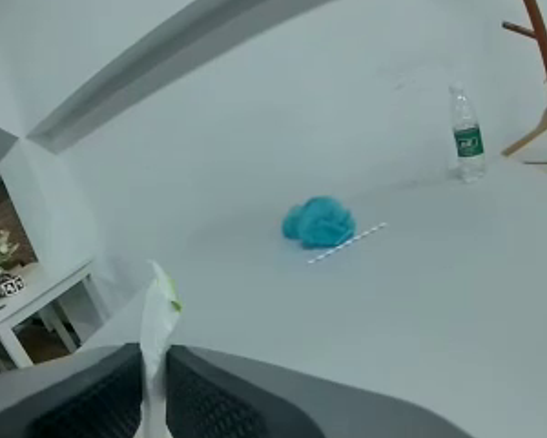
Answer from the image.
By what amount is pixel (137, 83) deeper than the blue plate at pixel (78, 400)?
blue plate not visible
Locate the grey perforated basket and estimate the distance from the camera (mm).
not in frame
How do the thin white straw and pixel (223, 258) compare, which is closer to the camera?
the thin white straw
